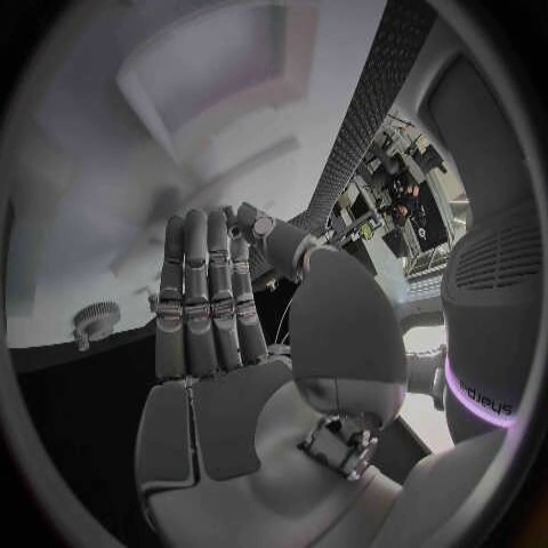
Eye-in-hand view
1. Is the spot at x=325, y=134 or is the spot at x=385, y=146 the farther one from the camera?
the spot at x=385, y=146
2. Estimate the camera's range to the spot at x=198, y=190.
90 millimetres
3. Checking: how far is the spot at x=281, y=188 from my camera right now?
147 millimetres
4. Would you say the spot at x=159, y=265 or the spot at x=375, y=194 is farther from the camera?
the spot at x=375, y=194
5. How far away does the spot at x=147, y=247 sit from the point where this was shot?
99 millimetres
